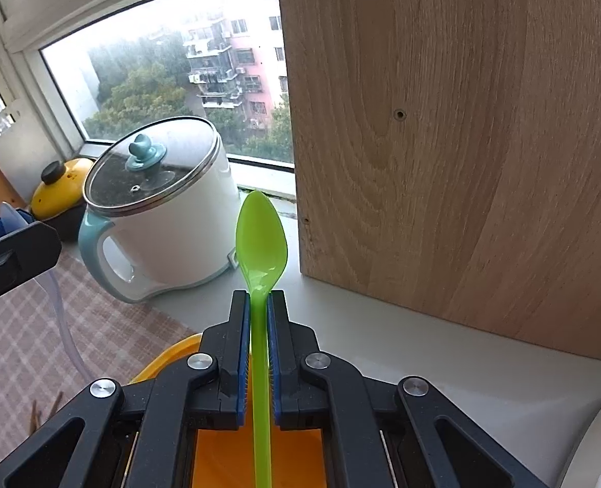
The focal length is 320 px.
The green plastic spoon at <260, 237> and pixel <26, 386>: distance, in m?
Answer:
Approximately 0.434 m.
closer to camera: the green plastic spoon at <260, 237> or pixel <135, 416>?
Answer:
Pixel <135, 416>.
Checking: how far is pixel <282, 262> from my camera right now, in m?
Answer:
Approximately 0.127 m.
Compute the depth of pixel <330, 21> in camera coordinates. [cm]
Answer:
Approximately 17.5 cm.
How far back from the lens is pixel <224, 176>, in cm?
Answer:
Approximately 31.9 cm.
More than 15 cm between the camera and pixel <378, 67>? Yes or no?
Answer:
Yes.
